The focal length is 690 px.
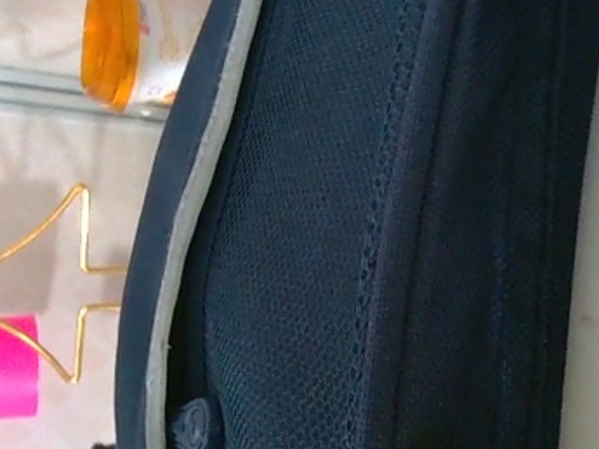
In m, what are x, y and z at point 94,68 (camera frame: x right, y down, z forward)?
(-0.148, -0.113, 0.522)

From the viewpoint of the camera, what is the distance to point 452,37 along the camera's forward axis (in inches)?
3.91

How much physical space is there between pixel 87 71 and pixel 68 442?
1.158ft

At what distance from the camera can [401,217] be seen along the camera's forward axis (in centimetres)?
9.1

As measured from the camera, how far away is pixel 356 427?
8.4cm

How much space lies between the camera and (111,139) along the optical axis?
78.4 centimetres

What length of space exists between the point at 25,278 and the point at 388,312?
2.193 ft

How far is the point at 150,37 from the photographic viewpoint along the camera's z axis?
495mm

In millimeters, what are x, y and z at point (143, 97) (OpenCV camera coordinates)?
(-112, -91, 517)

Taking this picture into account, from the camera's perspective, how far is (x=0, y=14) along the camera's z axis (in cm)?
63.6

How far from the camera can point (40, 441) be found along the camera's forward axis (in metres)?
0.650

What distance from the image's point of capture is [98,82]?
0.522 m

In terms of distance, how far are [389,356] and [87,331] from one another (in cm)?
65.9

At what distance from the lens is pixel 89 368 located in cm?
68.9

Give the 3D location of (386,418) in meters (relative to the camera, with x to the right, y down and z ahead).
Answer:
(0.011, 0.024, 0.083)

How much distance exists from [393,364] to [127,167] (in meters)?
0.729

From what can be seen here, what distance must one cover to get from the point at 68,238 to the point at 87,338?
106 mm
